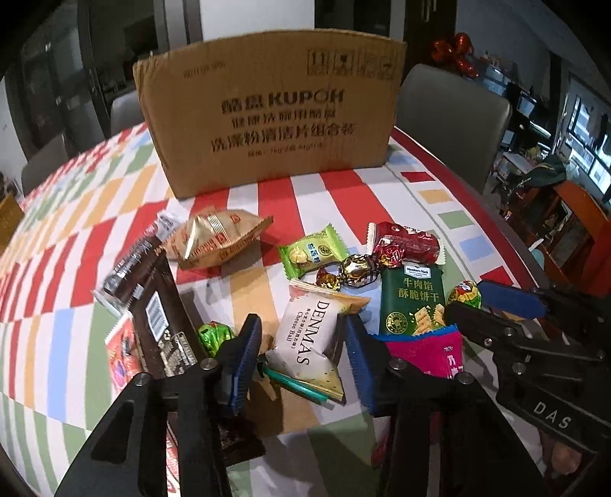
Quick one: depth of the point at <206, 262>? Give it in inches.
5.4
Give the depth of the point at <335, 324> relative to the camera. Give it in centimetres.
11.1
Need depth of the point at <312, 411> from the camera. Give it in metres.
0.108
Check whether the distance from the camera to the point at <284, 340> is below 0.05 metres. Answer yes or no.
no
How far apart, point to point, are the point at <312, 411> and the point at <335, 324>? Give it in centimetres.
5.1
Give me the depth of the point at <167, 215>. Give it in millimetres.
198
